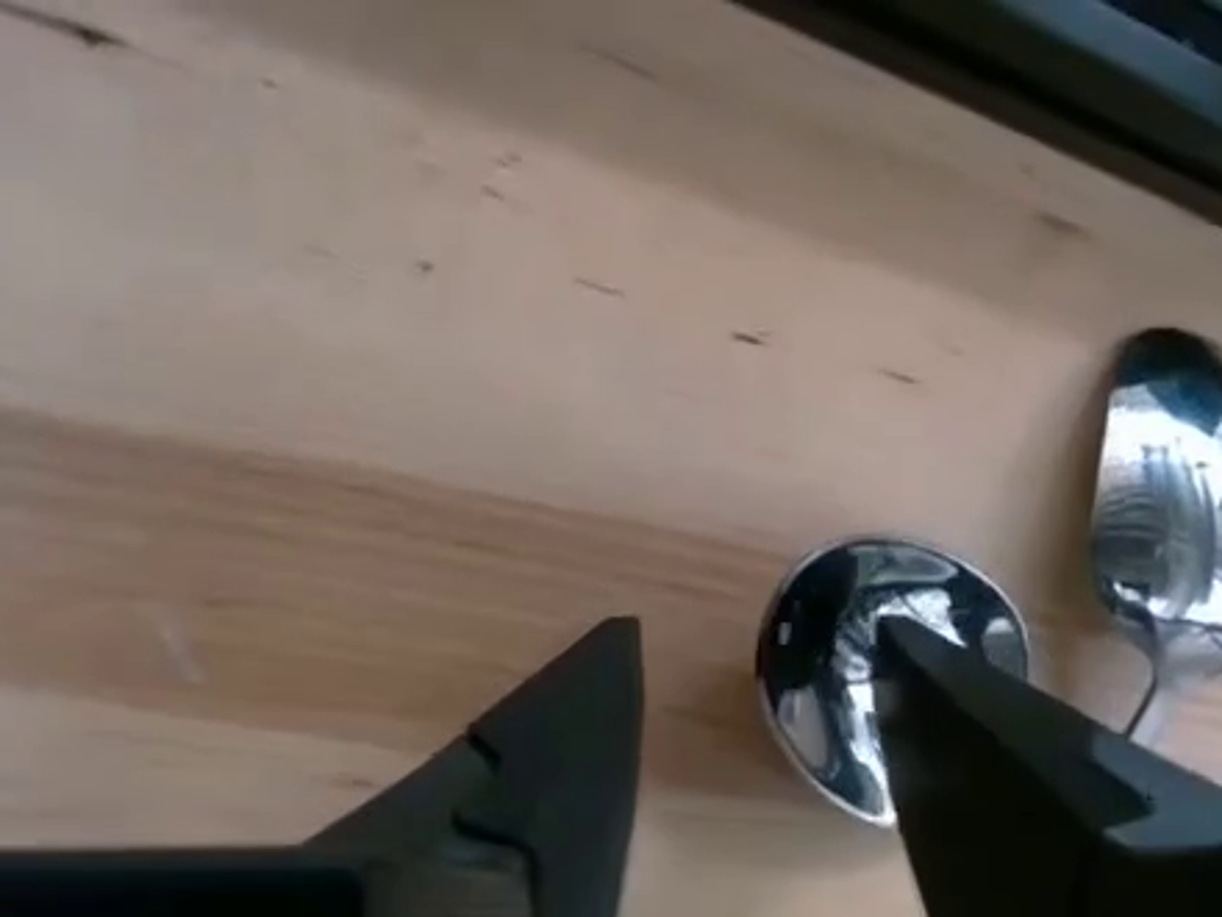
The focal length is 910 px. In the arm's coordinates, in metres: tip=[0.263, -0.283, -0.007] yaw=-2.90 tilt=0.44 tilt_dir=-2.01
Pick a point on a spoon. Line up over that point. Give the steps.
Spoon: pixel (1187, 515)
Spot straight below the gripper: (762, 652)
Offset right in the image ≈ 0.069 m
Offset up in the image ≈ 0.016 m
Image right, in the arm's axes = (cos(yaw), sin(yaw)) = (cos(-2.90), sin(-2.90)) = (-0.971, -0.239)
Image up, in the arm's axes = (-sin(yaw), cos(yaw)) = (0.239, -0.971)
Move = offset right · image right + offset up · image up = 0.069 · (-0.971, -0.239) + 0.016 · (0.239, -0.971) = (-0.063, -0.032) m
New position = tip + move = (0.263, -0.283) + (-0.063, -0.032) = (0.200, -0.315) m
Distance to move = √((-0.063)² + (-0.032)²) = 0.071 m
Lined up to begin with (within 0.02 m)? 0.071 ≥ 0.02, so no
